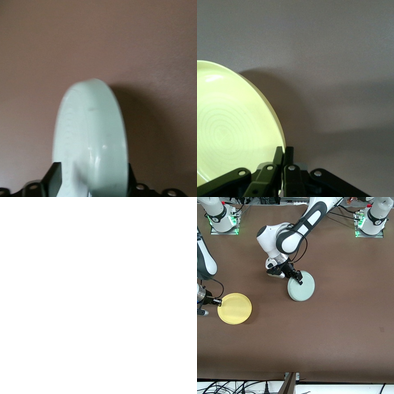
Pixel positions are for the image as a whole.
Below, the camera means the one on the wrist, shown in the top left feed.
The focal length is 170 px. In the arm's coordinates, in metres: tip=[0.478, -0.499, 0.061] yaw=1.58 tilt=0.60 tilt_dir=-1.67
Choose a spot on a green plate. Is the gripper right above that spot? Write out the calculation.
Green plate: pixel (92, 131)
Going straight down, the gripper lands at: (91, 171)
Gap right in the image: about 0.023 m
Gap up in the image: about 0.045 m
Image right, in the arm's axes = (cos(yaw), sin(yaw)) = (cos(1.58), sin(1.58)) = (-0.009, 1.000)
Image up, in the arm's axes = (-sin(yaw), cos(yaw)) = (-1.000, -0.009)
Move = gap right * image right + gap up * image up = 0.023 * (-0.009, 1.000) + 0.045 * (-1.000, -0.009) = (-0.045, 0.023) m
New position = tip + move = (0.478, -0.499) + (-0.045, 0.023) = (0.433, -0.476) m
Length of the move = sqrt((-0.045)^2 + 0.023^2) = 0.051 m
Lined up (within 0.02 m)? 0.051 >= 0.02, so no
